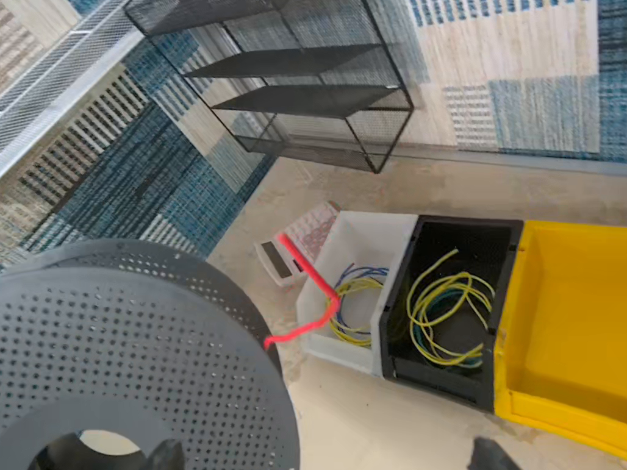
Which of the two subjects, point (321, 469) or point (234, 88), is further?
point (234, 88)

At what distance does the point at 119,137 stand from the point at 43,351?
646mm

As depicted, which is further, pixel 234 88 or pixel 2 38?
pixel 234 88

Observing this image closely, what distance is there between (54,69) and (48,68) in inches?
1.00

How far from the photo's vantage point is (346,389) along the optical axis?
0.51 metres

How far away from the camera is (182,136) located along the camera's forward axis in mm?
826

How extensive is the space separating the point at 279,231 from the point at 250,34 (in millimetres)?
337

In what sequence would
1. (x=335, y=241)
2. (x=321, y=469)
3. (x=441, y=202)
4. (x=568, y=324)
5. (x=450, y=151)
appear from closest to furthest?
(x=568, y=324)
(x=321, y=469)
(x=335, y=241)
(x=441, y=202)
(x=450, y=151)

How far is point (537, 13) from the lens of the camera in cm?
44.6

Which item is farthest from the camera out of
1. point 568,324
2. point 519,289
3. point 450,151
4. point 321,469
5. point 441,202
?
point 450,151

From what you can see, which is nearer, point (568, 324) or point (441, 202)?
point (568, 324)

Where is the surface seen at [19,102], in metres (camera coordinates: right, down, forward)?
(-0.401, -0.171, 0.578)

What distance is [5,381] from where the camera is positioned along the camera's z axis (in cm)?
17.8

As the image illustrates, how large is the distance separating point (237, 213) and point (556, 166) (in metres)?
0.64

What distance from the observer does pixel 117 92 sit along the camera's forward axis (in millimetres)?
731

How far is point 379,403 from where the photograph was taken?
47.8cm

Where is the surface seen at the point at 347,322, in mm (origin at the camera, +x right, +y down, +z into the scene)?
(47, 110, 550)

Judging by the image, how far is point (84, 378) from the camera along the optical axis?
0.18m

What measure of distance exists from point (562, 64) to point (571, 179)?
134mm

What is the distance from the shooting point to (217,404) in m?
0.20

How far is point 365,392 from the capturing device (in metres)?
0.49

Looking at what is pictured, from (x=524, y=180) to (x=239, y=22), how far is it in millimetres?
525

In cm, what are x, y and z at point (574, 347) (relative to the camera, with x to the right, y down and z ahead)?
(26.2, 10.6, 40.4)
